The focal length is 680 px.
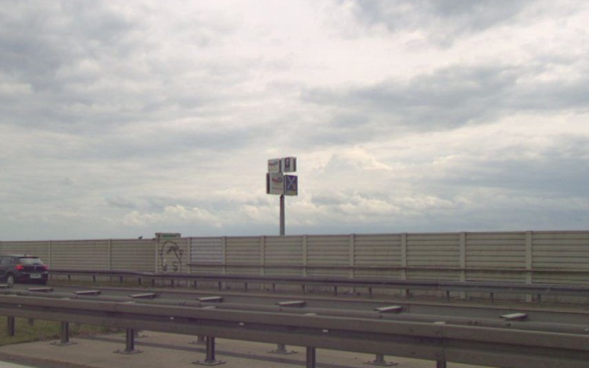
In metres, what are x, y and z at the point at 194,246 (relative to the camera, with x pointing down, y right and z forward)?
(2.63, -4.35, 29.21)

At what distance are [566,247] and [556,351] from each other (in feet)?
55.8

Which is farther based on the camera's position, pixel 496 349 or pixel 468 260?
pixel 468 260

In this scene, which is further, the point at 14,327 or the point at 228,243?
the point at 228,243

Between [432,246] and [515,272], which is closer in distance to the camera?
[515,272]

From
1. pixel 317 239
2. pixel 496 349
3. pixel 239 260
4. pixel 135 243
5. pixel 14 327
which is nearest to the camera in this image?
pixel 496 349

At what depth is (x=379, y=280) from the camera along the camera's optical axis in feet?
75.0

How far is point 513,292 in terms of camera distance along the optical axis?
813 inches

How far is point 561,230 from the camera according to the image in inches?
838

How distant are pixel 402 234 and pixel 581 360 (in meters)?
18.9

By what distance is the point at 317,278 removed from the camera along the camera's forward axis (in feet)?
84.4

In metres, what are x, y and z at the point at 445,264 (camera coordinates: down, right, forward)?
(2.60, 4.86, 23.09)

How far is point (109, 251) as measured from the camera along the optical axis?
109 ft

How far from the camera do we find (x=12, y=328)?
430 inches

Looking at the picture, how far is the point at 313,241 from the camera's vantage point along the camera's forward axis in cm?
2591

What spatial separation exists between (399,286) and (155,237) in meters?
12.6

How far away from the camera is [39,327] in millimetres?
10711

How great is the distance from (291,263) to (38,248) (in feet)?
56.6

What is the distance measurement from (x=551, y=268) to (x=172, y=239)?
16.6 meters

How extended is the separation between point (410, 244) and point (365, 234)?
1705 millimetres

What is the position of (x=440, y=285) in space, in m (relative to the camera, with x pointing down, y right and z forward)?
(3.11, 4.44, 21.85)

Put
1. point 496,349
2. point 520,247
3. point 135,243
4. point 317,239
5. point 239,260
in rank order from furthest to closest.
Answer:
point 135,243
point 239,260
point 317,239
point 520,247
point 496,349

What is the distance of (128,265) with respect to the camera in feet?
107
